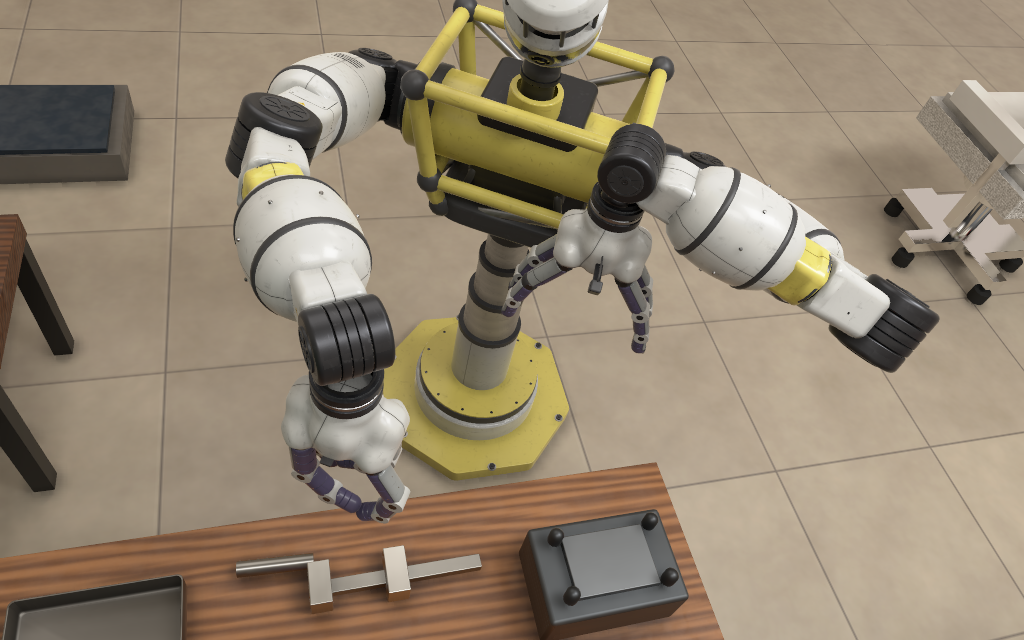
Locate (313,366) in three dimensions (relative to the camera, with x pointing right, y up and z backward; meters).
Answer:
(-0.204, -0.048, -0.777)

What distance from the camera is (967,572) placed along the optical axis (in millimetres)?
2278

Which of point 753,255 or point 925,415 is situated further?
point 925,415

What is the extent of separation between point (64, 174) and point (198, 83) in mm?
718

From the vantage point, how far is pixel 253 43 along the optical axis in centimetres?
333.4

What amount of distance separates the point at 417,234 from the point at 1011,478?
7.202ft

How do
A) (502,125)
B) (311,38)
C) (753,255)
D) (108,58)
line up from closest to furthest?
(753,255) < (502,125) < (108,58) < (311,38)

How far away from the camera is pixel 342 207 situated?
2.956 feet

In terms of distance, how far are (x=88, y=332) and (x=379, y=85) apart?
142.9 cm

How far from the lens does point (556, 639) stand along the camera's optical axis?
1.240 meters

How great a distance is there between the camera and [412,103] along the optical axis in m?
1.414

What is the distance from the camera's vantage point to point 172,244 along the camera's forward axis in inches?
100.77

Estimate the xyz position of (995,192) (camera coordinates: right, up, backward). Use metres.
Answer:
(1.678, 0.442, -2.629)

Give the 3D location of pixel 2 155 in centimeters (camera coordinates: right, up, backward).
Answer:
(-169.6, 54.8, -252.2)

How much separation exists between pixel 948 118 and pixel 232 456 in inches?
107.25

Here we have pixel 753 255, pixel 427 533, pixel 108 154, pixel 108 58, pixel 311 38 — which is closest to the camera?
pixel 753 255

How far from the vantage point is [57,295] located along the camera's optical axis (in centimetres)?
235.9

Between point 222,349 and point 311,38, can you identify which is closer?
point 222,349

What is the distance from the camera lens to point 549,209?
1602 millimetres

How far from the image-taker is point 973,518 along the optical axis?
2.402 meters

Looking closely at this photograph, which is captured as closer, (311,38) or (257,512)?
(257,512)

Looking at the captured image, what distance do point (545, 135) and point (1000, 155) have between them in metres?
2.031

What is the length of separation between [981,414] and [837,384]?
1.743 feet
